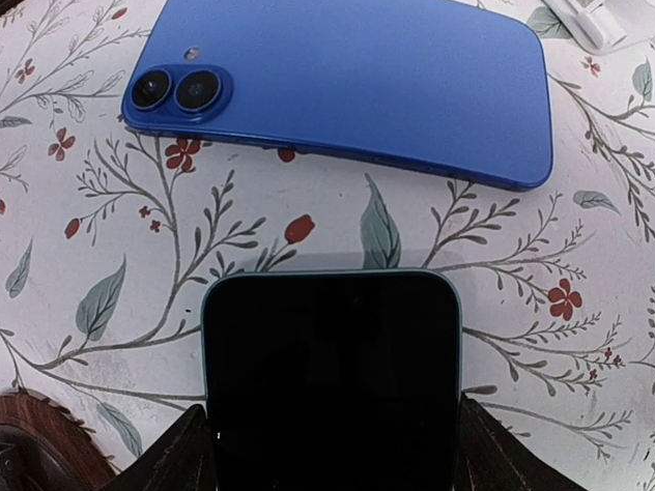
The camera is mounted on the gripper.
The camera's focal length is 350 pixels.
what depth is pixel (110, 455) at
In mm, please. Just the number.
94
Report the depth value at pixel (528, 310). In mm, please. Just the number.
99
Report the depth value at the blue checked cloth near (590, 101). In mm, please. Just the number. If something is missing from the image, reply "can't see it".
can't see it
Find a teal-edged phone and give the pixel. If something is missing from the image, reply "can't see it".
(331, 369)
What is the depth value of the blue phone near (349, 80)? In mm, please. Just the number. If something is missing from the image, reply "can't see it".
101
